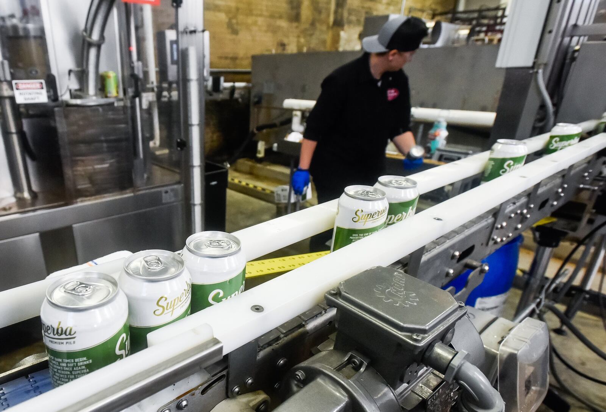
distance from the can lid near [82, 290] to the aluminum beer can near [83, 325]: 3.2 cm.
the can lid near [82, 290] depth (from camera): 38.7 cm.
direct distance the spot at pixel [77, 342]–the spot at pixel [54, 331]: 2.2 cm.
greater camera distance (the aluminum beer can near [83, 325], the spot at pixel [303, 224]): The spot at pixel [303, 224].
distance the spot at pixel [59, 303] to the spot at pixel [303, 224]: 29.7 cm.
